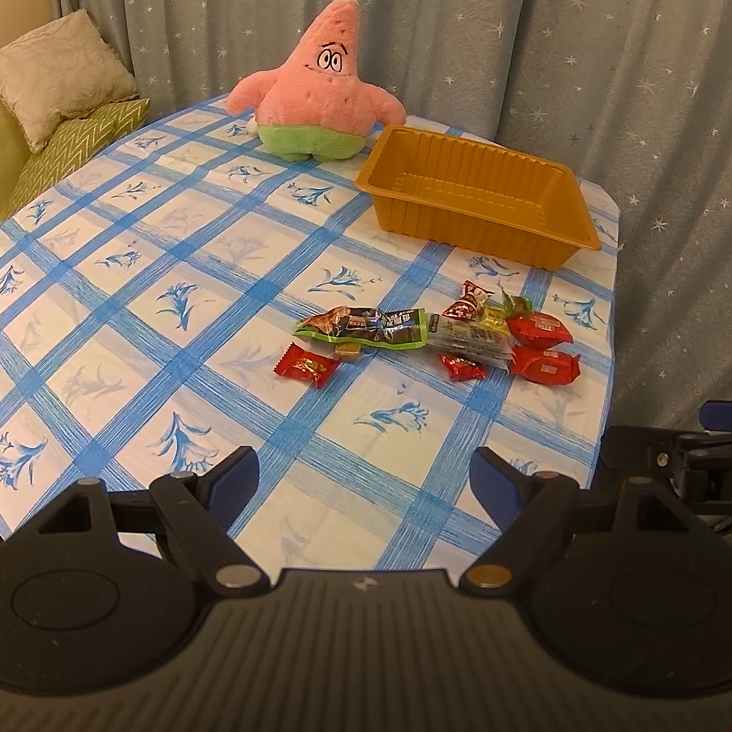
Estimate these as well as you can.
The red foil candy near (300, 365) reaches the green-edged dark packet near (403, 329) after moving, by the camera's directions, 8.3 cm to the right, 2.9 cm up and 1.2 cm forward.
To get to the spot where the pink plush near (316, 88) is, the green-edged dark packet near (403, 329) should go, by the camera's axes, 9.3 cm to the left, 32.2 cm up and 12.7 cm forward.
